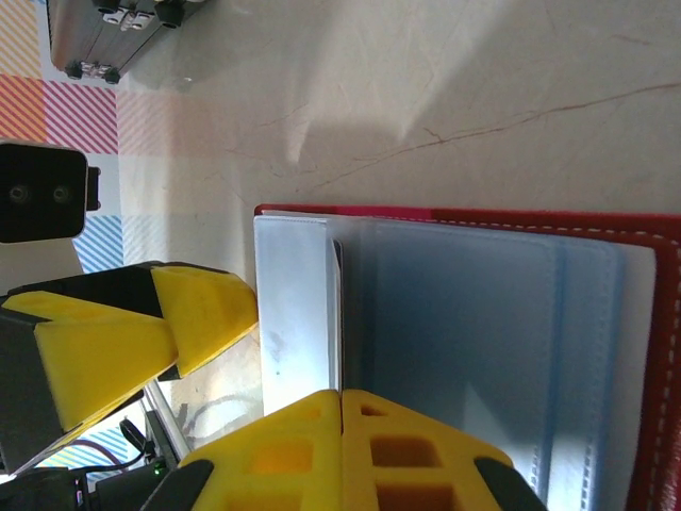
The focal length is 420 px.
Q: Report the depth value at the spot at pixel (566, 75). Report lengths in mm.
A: 83 mm
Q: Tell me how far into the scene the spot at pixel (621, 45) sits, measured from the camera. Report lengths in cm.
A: 7.5 cm
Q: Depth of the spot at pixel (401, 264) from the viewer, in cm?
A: 11.5 cm
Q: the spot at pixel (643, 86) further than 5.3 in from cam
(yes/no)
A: No
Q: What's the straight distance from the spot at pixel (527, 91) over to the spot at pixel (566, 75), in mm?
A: 8 mm
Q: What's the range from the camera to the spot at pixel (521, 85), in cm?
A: 9.1 cm
